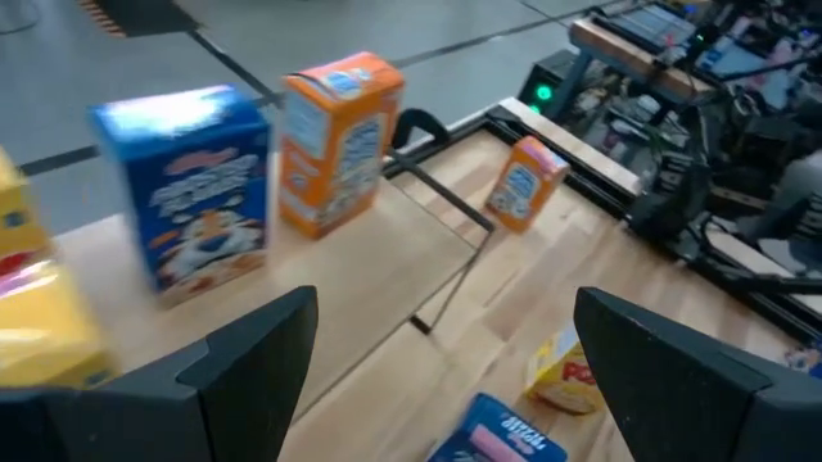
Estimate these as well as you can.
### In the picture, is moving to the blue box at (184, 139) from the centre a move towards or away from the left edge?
towards

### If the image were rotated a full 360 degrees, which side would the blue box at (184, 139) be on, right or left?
left

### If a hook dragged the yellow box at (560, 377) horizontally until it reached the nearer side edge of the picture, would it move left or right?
right

